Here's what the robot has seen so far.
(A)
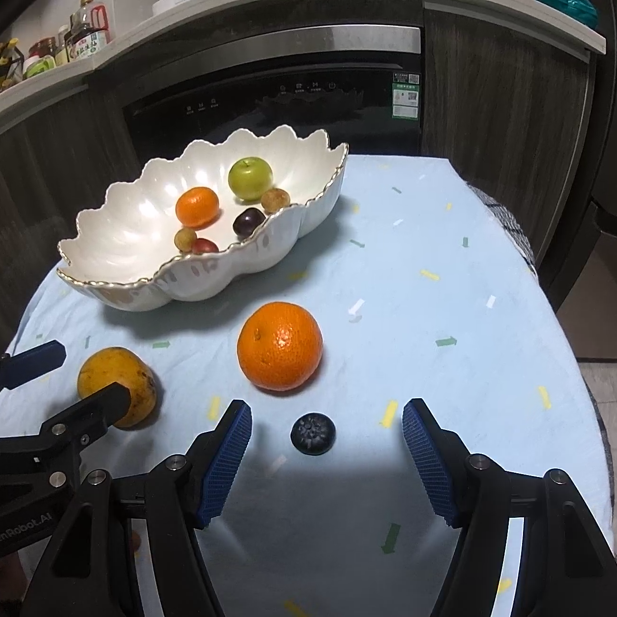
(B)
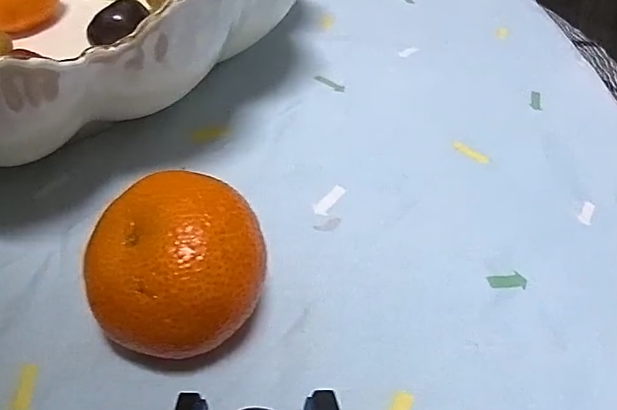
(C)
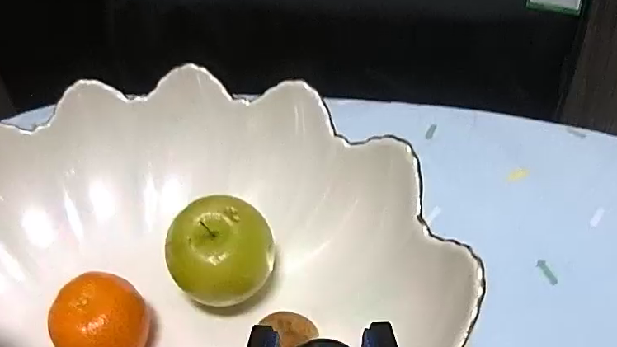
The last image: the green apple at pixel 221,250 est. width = 4.8 cm.
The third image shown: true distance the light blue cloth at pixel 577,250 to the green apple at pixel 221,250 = 18.0 cm.
